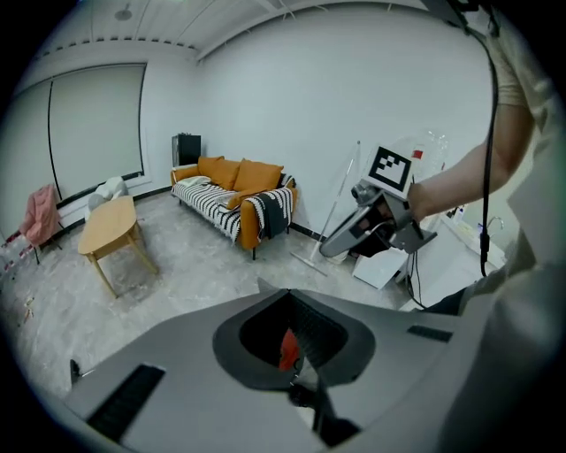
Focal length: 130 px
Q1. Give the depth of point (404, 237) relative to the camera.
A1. That's 6.0 inches.

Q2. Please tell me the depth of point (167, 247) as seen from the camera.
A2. It's roughly 41.4 inches from the lens.

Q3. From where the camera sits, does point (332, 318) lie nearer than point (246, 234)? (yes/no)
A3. Yes

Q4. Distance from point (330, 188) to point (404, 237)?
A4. 45.8 inches or so.

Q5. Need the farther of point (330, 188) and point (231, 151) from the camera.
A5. The farther one is point (231, 151).

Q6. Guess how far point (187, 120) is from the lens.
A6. About 69.3 inches from the camera.

